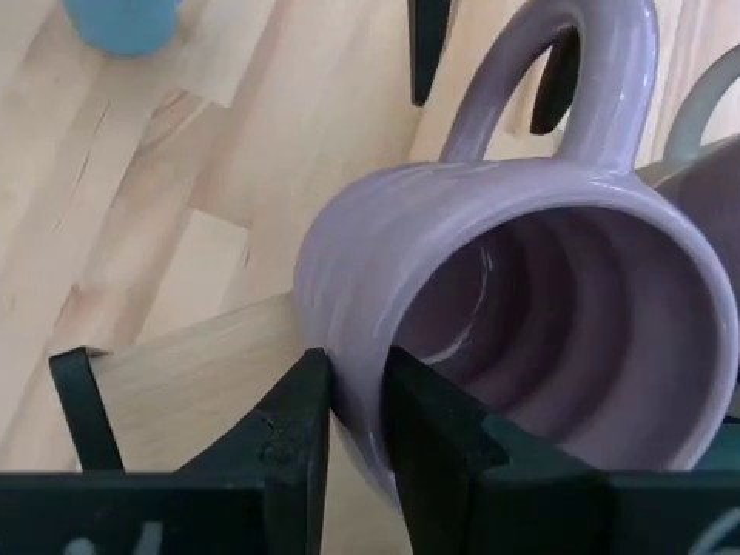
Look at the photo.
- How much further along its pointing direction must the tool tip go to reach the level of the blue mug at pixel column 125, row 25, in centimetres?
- about 25.4 cm
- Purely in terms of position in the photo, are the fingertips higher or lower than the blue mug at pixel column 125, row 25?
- lower
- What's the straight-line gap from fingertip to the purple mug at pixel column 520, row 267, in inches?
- about 2.7 in
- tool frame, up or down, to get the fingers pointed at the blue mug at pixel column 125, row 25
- up
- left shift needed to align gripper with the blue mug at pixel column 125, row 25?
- yep
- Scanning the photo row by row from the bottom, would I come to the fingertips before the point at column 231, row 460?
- nope
